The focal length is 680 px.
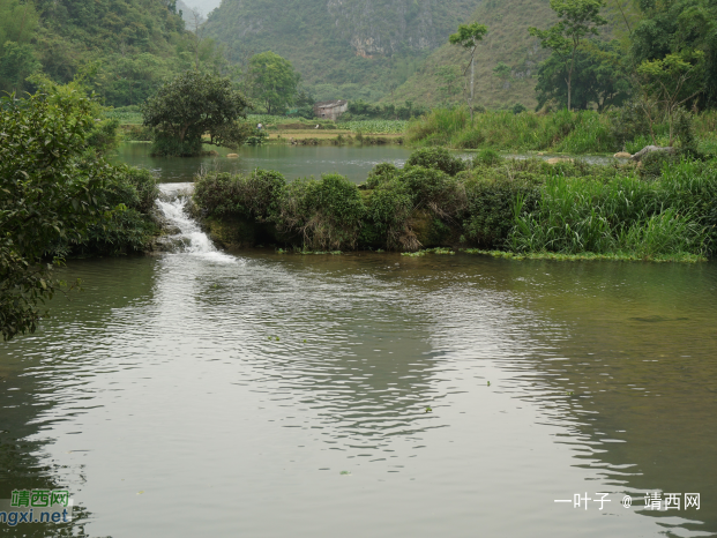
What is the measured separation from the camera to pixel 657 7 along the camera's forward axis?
1735 inches

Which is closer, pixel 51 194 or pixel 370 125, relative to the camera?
pixel 51 194

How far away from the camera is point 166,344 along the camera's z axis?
858 centimetres

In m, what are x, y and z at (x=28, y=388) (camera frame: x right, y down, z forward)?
(-3.36, 1.22, 6.86)

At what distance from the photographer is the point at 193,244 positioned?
16.1 m

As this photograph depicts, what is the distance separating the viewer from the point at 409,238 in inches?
644

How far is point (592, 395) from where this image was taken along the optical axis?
22.9 feet

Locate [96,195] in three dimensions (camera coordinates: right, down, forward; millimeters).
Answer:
(-2316, -648, 5972)

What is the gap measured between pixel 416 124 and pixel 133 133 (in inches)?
727

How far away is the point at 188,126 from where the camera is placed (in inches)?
1175

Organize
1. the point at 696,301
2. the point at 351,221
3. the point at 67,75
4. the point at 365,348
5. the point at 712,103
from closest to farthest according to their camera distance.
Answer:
the point at 365,348 → the point at 696,301 → the point at 351,221 → the point at 712,103 → the point at 67,75

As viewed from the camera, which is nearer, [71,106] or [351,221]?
[71,106]

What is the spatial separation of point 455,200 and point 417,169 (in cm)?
120

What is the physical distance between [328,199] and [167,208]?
4235mm

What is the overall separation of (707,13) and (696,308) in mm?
30015

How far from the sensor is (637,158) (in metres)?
21.7

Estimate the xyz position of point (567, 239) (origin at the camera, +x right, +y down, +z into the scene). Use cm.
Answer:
(485, -68, 1595)

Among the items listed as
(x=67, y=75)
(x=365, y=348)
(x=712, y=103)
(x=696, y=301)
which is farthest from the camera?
(x=67, y=75)

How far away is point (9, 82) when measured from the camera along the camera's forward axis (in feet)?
215

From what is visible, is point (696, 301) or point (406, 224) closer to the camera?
point (696, 301)

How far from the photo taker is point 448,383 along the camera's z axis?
23.9ft

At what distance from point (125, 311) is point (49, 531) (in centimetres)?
613

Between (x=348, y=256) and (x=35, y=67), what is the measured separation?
61.4 meters
